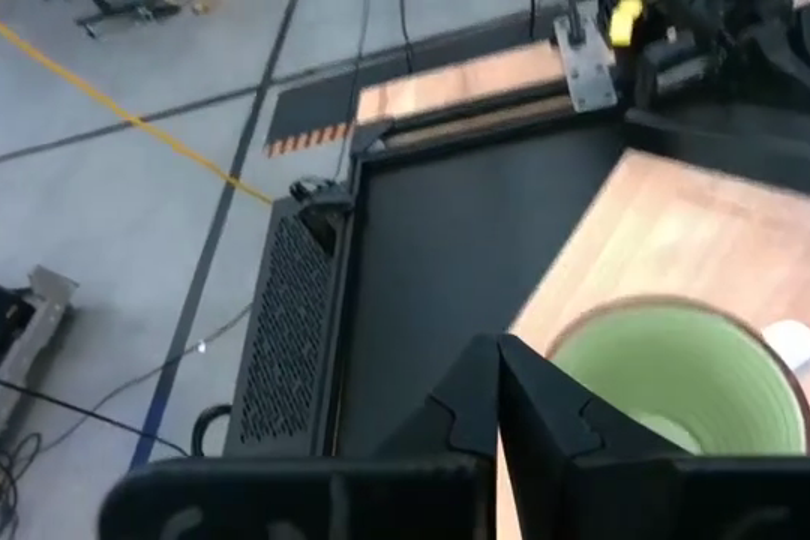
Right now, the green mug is 13 centimeters from the gripper tips.
